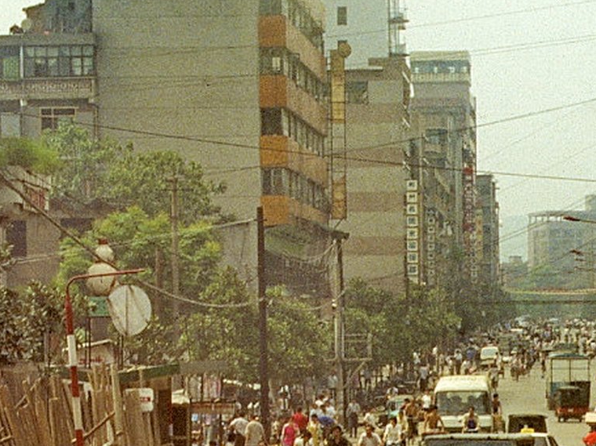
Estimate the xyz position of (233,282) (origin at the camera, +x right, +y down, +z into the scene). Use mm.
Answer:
(-2542, 2342, 77363)

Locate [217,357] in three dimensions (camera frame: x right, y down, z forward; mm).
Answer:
(-2960, 4969, 72428)

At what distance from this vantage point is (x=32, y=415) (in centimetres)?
3549

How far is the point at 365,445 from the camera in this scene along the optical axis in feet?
174

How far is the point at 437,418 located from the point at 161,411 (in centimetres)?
2573

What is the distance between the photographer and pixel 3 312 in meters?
43.1

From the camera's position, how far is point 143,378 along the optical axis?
1703 inches

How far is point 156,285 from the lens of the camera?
70.8m

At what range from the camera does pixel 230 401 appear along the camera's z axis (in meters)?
64.9

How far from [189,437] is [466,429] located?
17.8 meters

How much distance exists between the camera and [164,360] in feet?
221

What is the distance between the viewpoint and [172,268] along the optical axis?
70062mm

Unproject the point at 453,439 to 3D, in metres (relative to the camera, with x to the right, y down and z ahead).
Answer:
(2.64, 3.67, 33.41)

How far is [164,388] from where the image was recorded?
1823 inches
